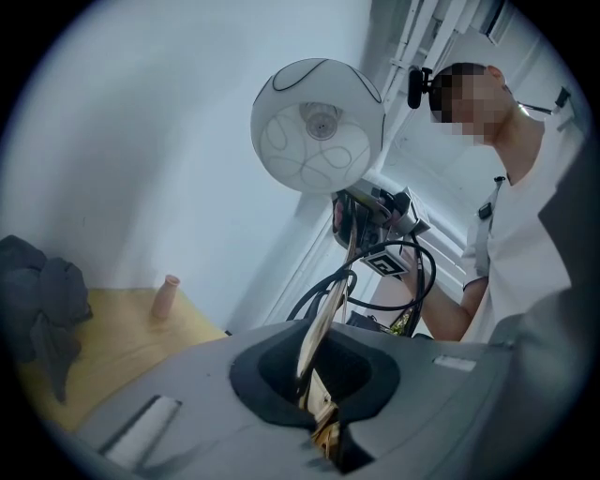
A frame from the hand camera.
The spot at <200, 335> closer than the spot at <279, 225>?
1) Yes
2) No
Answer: 1
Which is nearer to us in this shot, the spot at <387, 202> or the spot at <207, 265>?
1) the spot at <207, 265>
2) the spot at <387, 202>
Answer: 2
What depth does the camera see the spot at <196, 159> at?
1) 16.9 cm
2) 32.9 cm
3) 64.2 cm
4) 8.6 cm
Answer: 2
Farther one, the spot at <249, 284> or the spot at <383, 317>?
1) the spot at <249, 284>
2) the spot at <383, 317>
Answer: 2
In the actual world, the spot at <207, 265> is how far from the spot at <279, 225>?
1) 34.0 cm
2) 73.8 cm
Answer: 2
